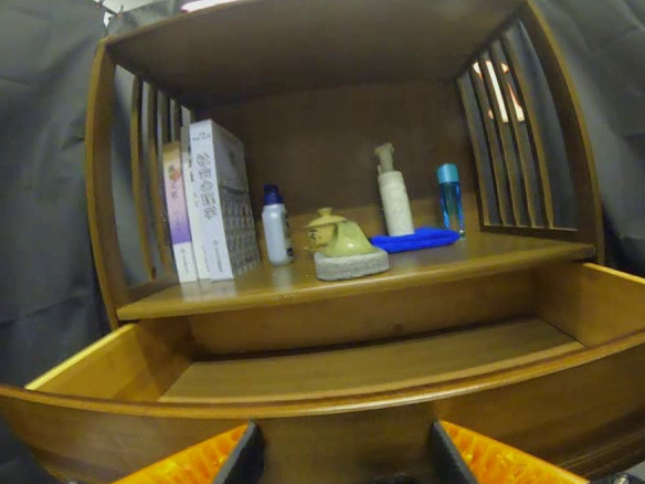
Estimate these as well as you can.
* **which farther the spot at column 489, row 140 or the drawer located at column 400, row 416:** the spot at column 489, row 140
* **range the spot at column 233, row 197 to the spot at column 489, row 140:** 43.3 centimetres
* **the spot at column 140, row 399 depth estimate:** 30.1 centimetres
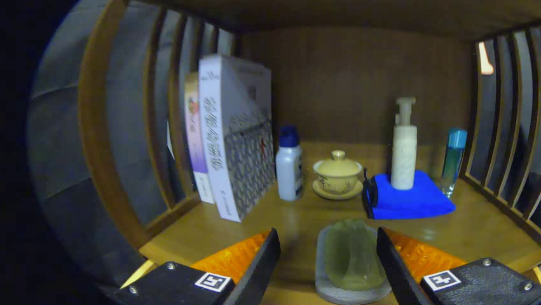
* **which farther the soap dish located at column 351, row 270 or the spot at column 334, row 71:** the spot at column 334, row 71
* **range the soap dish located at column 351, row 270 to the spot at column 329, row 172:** 18.9 centimetres
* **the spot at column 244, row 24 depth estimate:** 33.7 centimetres
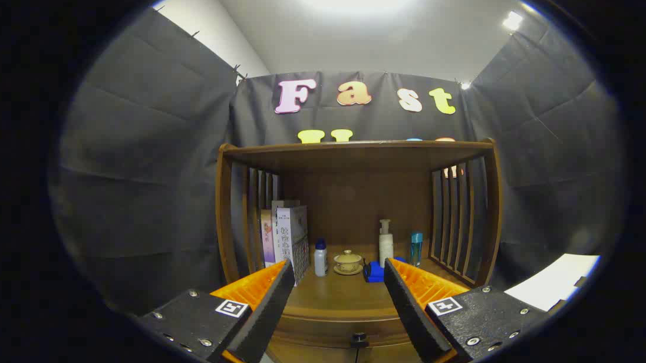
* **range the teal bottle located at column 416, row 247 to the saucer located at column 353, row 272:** 20.4 centimetres
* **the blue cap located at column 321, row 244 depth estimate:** 50.9 centimetres
